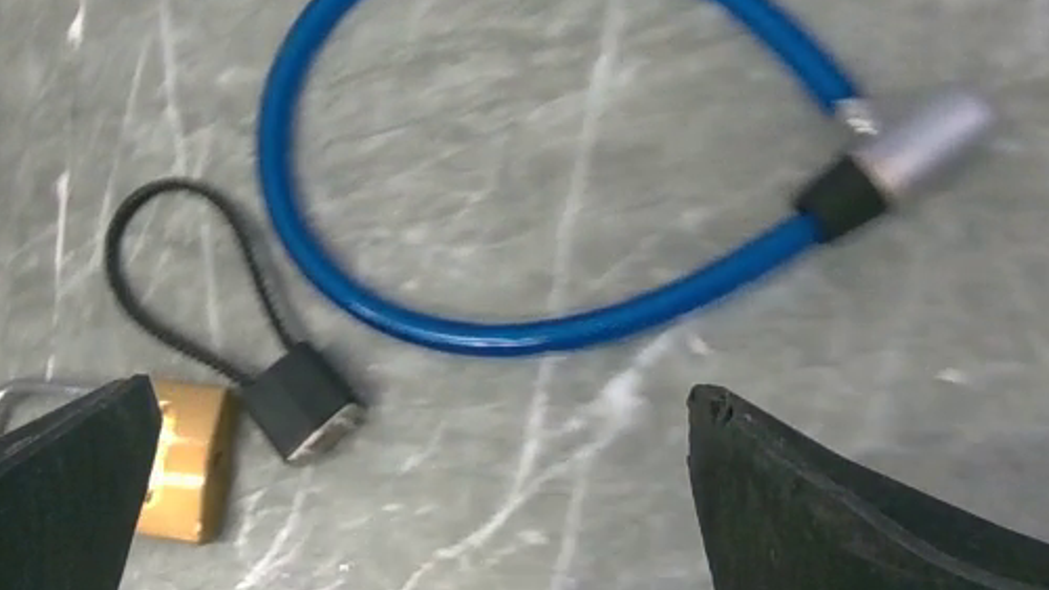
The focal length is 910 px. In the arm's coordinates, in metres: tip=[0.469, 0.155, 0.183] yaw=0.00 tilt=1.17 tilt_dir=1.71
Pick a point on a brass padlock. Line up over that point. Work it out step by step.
Brass padlock: pixel (194, 471)
Where the gripper would land: (586, 478)
Gap right in the picture ≈ -0.138 m
Gap up in the picture ≈ 0.003 m
Picture right, in the arm's axes = (cos(yaw), sin(yaw)) = (cos(0.00), sin(0.00)) = (1.000, 0.000)
Picture up, in the arm's axes = (-sin(yaw), cos(yaw)) = (0.000, 1.000)
Move = gap right × picture right + gap up × picture up = -0.138 × (1.000, 0.000) + 0.003 × (0.000, 1.000) = (-0.138, 0.003) m
New position = tip + move = (0.469, 0.155) + (-0.138, 0.003) = (0.331, 0.158) m
Distance to move = √((-0.138)² + 0.003²) = 0.138 m
Already lined up (within 0.02 m)? 0.138 ≥ 0.02, so no
